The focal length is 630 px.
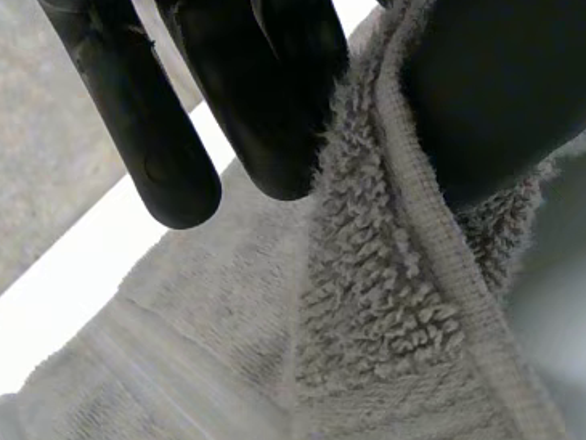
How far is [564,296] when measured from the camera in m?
0.19

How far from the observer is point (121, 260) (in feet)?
1.68

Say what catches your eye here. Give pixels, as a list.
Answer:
- cloth (392,299)

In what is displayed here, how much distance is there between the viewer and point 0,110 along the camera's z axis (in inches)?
23.29

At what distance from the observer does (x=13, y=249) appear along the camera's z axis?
0.62 meters

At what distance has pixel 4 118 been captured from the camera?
594mm

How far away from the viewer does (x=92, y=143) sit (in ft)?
2.08

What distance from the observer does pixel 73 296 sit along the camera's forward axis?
51.8 centimetres
